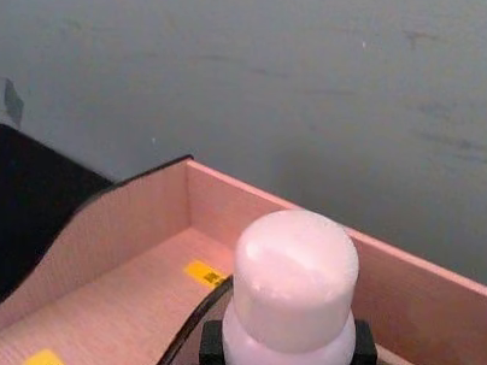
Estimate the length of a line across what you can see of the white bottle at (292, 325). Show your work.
Actual span ≈ 3.9 cm
Opposite edges: (223, 323), (353, 328)
Span in pixels = √((353 - 223)² + (328 - 323)²) = 130 px
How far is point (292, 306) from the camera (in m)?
0.122
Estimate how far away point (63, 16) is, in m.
0.525
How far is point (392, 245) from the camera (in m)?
0.352
